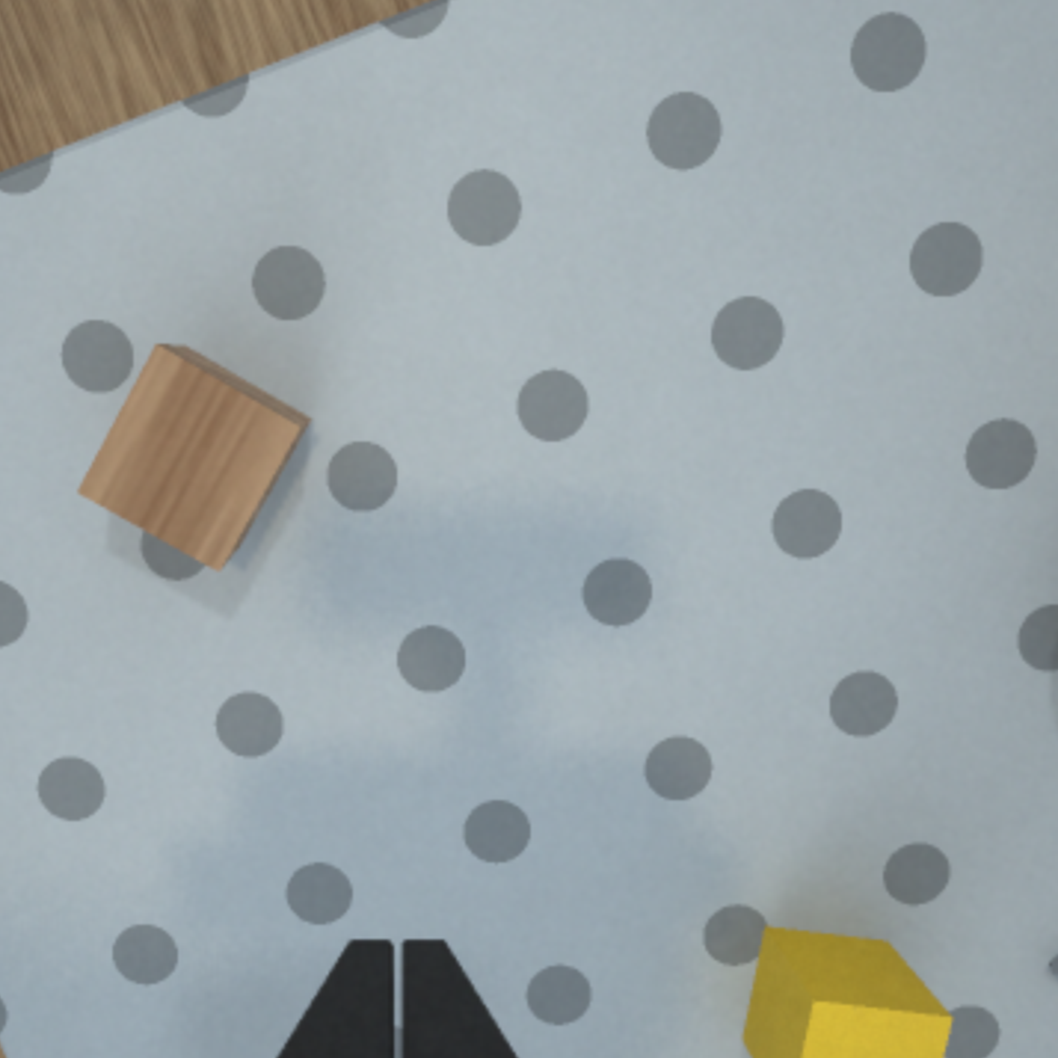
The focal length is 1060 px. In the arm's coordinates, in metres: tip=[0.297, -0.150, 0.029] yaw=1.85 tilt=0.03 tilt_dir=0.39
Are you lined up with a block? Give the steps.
Block: pixel (194, 454)
Spot straight below the gripper: (395, 679)
Gap right in the image ≈ -0.039 m
Gap up in the image ≈ 0.054 m
Image right, in the arm's axes = (cos(yaw), sin(yaw)) = (cos(1.85), sin(1.85)) = (-0.276, 0.961)
Image up, in the arm's axes = (-sin(yaw), cos(yaw)) = (-0.961, -0.276)
Move = gap right * image right + gap up * image up = -0.039 * (-0.276, 0.961) + 0.054 * (-0.961, -0.276) = (-0.041, -0.052) m
Goal = tip + move = (0.297, -0.150) + (-0.041, -0.052) = (0.256, -0.202) m
Length of the move = sqrt((-0.041)^2 + (-0.052)^2) = 0.066 m
Lined up (within 0.02 m)? 0.066 >= 0.02, so no
